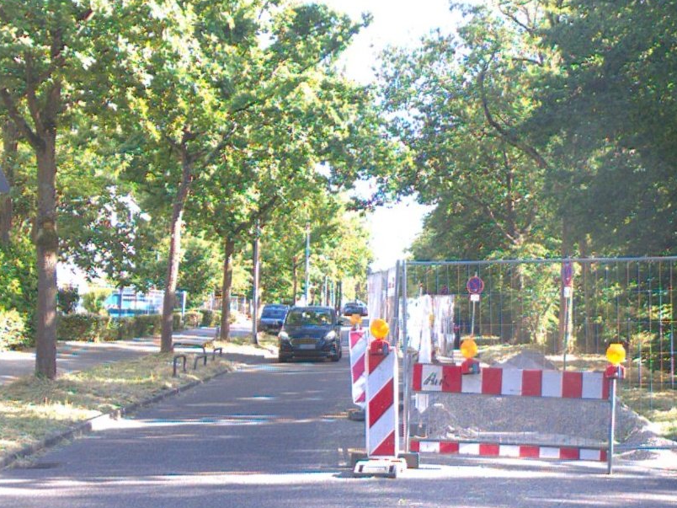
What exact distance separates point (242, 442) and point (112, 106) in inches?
452

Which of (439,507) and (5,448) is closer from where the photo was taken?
(439,507)

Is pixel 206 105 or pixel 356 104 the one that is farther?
pixel 356 104

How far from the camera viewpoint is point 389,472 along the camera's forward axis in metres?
12.8

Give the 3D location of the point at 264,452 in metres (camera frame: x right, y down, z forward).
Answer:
(-0.83, 2.12, 15.21)

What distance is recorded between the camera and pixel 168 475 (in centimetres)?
1323

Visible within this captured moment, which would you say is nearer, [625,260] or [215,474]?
[215,474]

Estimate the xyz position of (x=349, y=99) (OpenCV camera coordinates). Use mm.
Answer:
(327, -4270, 39661)

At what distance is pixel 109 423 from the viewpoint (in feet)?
63.7

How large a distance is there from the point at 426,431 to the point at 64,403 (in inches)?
247

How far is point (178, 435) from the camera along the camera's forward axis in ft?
57.8

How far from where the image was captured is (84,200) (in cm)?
4504

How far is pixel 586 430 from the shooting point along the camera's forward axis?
17695mm

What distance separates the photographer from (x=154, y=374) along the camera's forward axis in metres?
28.6

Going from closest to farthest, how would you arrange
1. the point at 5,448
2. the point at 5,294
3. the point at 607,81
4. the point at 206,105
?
the point at 5,448 → the point at 607,81 → the point at 206,105 → the point at 5,294

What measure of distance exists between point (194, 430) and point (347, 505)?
762 centimetres

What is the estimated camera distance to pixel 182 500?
11.3 metres

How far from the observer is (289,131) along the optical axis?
38384mm

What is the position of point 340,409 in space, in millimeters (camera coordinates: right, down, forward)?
(32, 2349, 21433)

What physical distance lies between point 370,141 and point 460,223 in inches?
728

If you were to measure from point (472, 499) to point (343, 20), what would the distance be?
2426 centimetres

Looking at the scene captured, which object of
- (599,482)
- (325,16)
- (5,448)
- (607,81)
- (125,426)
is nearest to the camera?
(599,482)

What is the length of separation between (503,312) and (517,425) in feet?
143
